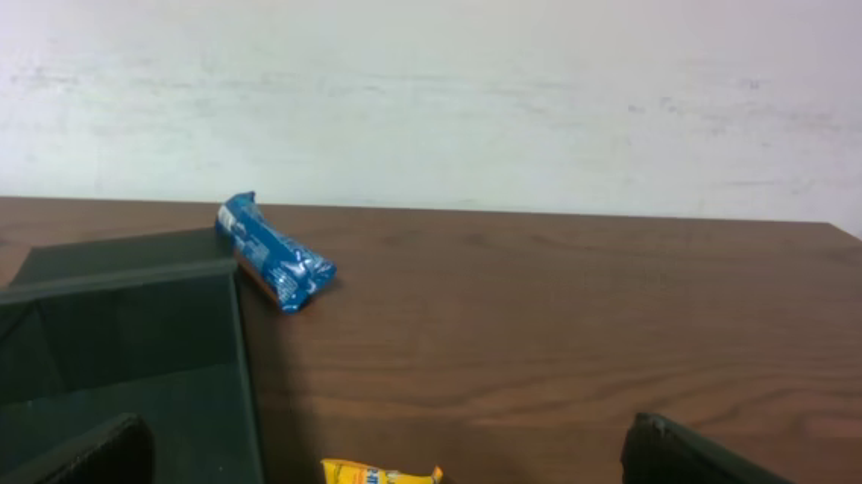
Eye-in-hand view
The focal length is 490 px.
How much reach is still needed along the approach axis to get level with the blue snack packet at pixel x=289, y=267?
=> 31.4cm
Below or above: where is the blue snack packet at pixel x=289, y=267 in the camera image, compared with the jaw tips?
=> Above
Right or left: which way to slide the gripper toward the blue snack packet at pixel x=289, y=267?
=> Left
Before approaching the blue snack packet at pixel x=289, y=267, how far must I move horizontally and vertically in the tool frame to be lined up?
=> 8.1cm to the left / 10.2cm down
